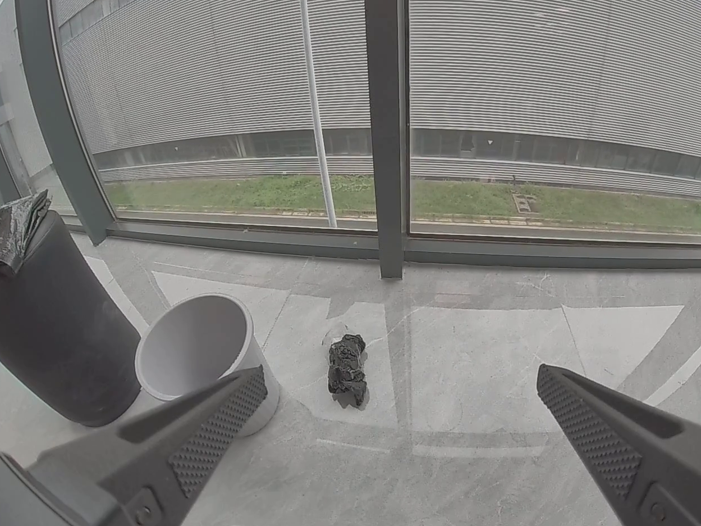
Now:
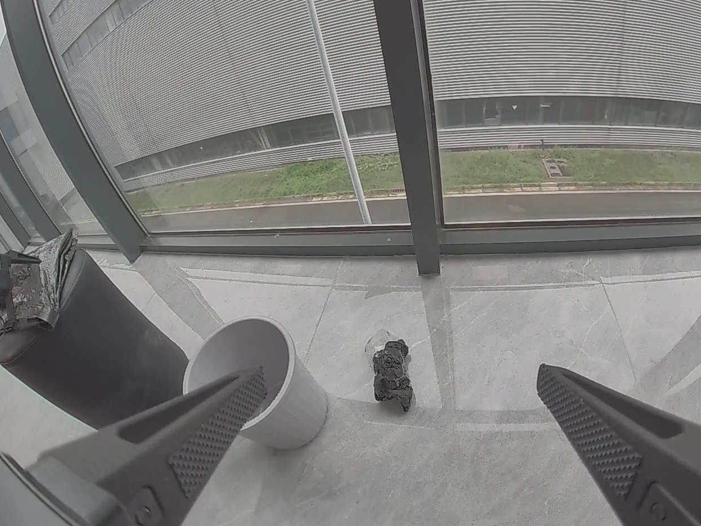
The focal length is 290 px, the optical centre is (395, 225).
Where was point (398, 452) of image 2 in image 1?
[349, 445]
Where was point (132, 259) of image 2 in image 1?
[96, 242]
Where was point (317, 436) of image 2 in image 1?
[267, 426]
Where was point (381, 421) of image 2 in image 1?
[333, 414]
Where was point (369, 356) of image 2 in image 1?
[325, 349]
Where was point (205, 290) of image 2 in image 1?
[163, 281]
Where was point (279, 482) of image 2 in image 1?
[224, 471]
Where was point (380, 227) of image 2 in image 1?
[347, 230]
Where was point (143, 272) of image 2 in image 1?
[105, 257]
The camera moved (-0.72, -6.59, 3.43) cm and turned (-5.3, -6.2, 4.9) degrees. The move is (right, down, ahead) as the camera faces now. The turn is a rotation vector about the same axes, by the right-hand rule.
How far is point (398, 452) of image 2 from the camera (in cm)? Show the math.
In image 1: (349, 445)
Lens distortion: too large to triangulate
Depth ~ 49.8 cm
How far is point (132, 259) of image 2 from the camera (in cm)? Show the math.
In image 1: (96, 242)
Lens distortion: too large to triangulate
Depth ~ 112.5 cm
